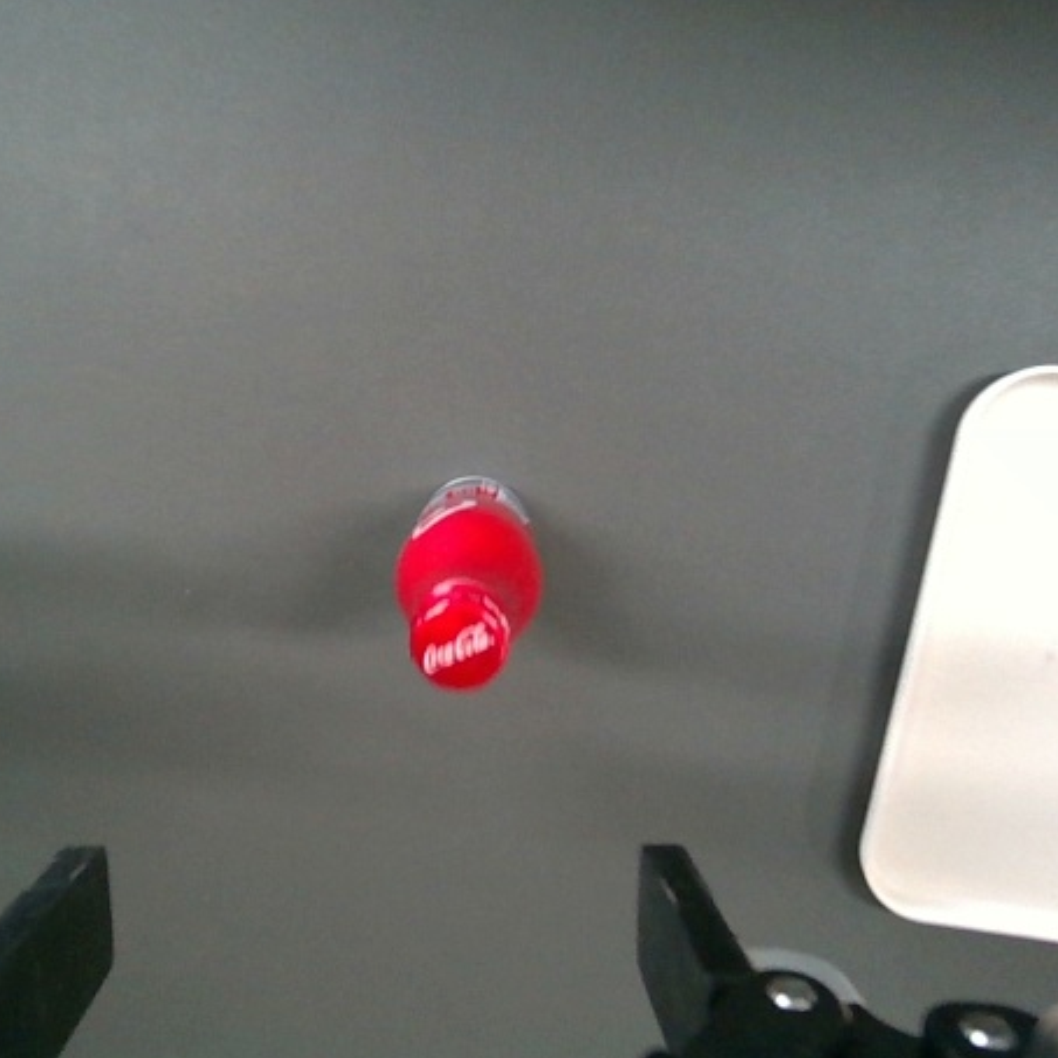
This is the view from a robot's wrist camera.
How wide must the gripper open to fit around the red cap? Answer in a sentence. That'd be about 0.028 m.
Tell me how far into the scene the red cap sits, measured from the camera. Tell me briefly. Somewhere near 0.245 m.
